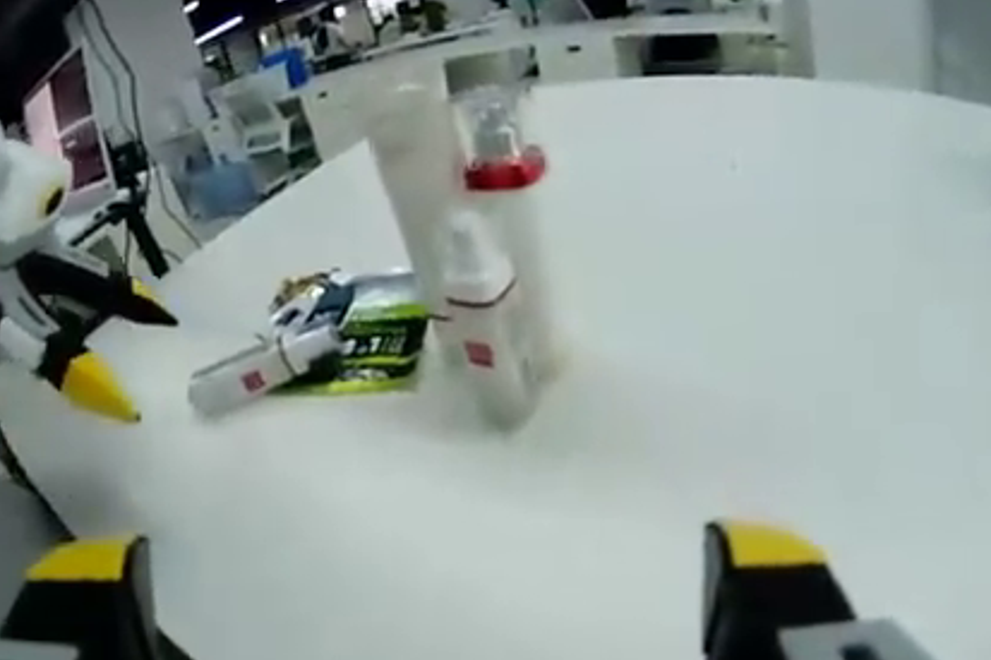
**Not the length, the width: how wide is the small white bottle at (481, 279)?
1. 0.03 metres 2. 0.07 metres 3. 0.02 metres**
1. 0.03 metres

